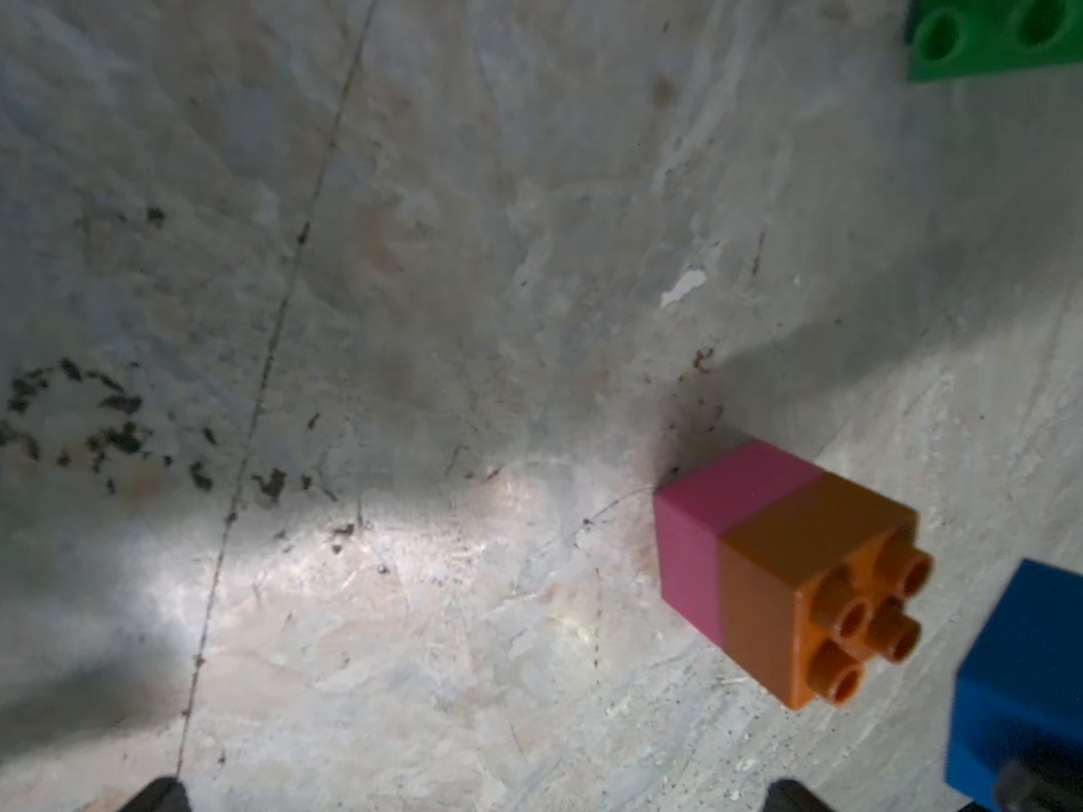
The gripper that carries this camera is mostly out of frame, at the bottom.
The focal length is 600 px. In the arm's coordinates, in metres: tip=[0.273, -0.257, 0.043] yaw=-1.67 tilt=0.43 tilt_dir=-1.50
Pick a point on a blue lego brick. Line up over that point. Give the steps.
Blue lego brick: pixel (1070, 652)
Where the gripper would land: (405, 652)
Offset right in the image ≈ 0.103 m
Offset up in the image ≈ 0.012 m
Image right, in the arm's axes = (cos(yaw), sin(yaw)) = (cos(-1.67), sin(-1.67)) = (-0.099, -0.995)
Image up, in the arm's axes = (-sin(yaw), cos(yaw)) = (0.995, -0.099)
Move = offset right × image right + offset up × image up = 0.103 × (-0.099, -0.995) + 0.012 × (0.995, -0.099) = (0.002, -0.104) m
New position = tip + move = (0.273, -0.257) + (0.002, -0.104) = (0.275, -0.361) m
Distance to move = √(0.002² + (-0.104)²) = 0.104 m
Lined up before moving (within 0.02 m)? 0.104 ≥ 0.02, so no
